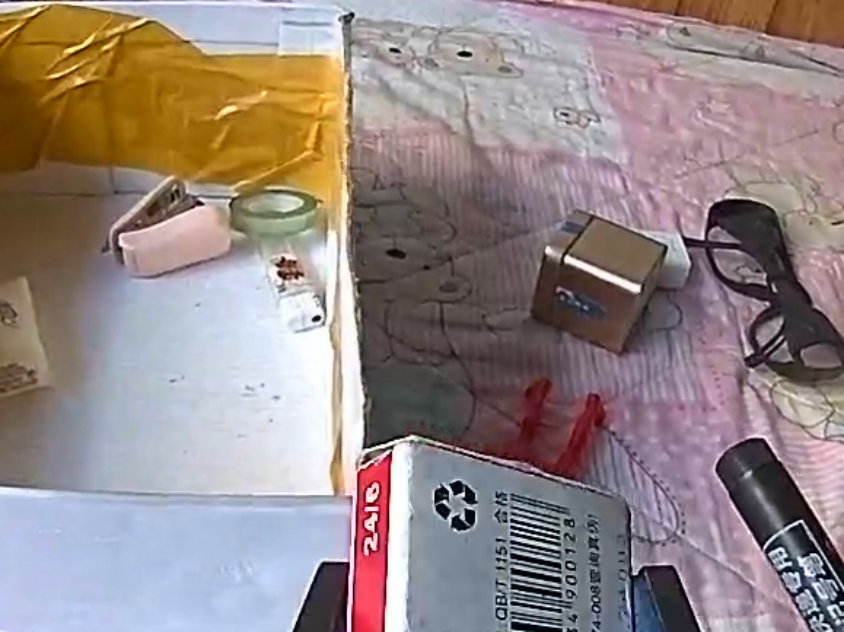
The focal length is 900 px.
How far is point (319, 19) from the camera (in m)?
0.427
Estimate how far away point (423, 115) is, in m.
0.595
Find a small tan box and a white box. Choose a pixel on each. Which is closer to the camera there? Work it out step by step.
Small tan box: at (596, 273), depth ~ 43.4 cm
White box: at (127, 529), depth ~ 20.7 cm
Depths: 20.7 < 43.4
Answer: white box
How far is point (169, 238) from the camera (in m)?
0.429
